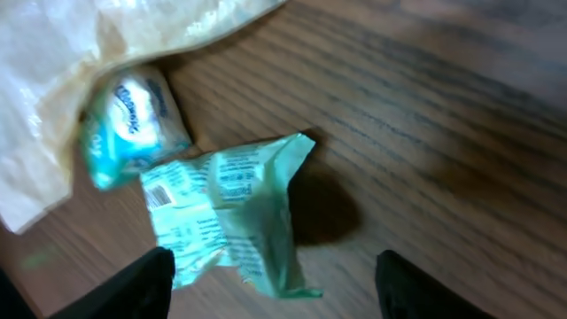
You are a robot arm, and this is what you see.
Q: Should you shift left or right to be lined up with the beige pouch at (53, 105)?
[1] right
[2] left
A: 2
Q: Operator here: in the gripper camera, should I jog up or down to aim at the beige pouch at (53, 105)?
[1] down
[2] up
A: 2
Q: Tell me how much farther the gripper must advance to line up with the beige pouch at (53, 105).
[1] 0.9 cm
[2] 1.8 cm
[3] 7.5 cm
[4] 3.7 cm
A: 3
